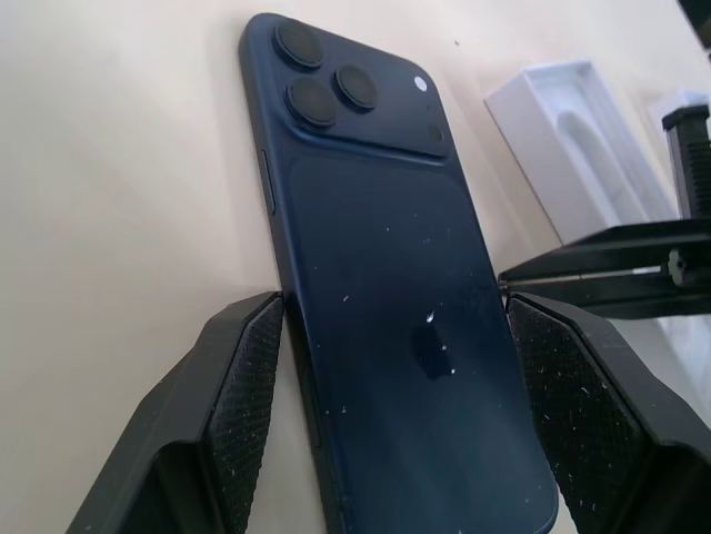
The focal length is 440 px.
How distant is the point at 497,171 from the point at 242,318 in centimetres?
14.6

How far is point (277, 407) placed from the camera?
9.6cm

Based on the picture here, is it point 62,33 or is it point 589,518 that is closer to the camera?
point 589,518

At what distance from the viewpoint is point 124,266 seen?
0.295ft

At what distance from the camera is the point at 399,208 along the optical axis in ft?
0.421

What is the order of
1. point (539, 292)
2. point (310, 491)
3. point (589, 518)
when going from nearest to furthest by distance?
1. point (589, 518)
2. point (310, 491)
3. point (539, 292)

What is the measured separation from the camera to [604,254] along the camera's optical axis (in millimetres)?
143

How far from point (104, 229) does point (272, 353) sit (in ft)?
0.142

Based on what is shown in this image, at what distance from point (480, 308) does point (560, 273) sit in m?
0.034

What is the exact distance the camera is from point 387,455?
0.098 m

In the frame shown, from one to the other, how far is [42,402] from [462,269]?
0.109 meters

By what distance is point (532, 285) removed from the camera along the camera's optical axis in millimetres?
149

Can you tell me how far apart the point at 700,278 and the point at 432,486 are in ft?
0.376

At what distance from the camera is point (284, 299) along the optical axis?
0.341 ft

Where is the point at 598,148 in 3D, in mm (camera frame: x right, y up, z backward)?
(132, 66, -235)

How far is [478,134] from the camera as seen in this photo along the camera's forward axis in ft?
0.623

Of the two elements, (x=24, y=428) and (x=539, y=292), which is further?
(x=539, y=292)

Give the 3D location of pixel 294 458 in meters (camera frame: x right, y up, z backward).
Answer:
(-0.013, -0.041, -0.094)

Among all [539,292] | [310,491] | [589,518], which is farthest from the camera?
[539,292]

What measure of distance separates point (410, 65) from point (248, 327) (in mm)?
119

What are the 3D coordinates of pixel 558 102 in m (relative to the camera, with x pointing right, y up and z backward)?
(0.109, 0.089, -0.232)

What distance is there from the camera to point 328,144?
11.9 centimetres

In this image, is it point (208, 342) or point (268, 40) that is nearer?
point (208, 342)
